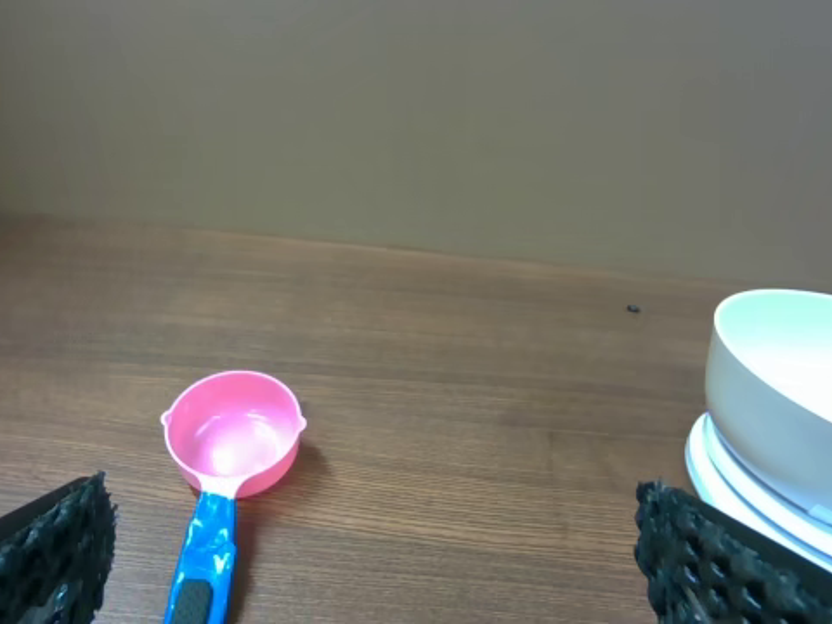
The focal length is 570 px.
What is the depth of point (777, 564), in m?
0.067
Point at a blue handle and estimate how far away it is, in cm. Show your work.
Location: (207, 557)
Edge pixels: (179, 556), (233, 568)
Span in the image = sqrt((233 - 179)^2 + (568 - 556)^2) = 55 px
True span ≈ 2.5 cm
Distance = focal length * true span / span in the image = 570 * 2.5 / 55 = 25.9 cm
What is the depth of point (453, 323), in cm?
49.2
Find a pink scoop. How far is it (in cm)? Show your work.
Location: (234, 423)
Edge pixels: (178, 462), (297, 402)
Span in the image = sqrt((297 - 178)^2 + (462 - 402)^2) = 133 px
True span ≈ 7.0 cm
Distance = focal length * true span / span in the image = 570 * 7.0 / 133 = 30.0 cm
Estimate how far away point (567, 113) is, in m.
0.544
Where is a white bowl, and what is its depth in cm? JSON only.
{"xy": [824, 366], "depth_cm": 35.8}
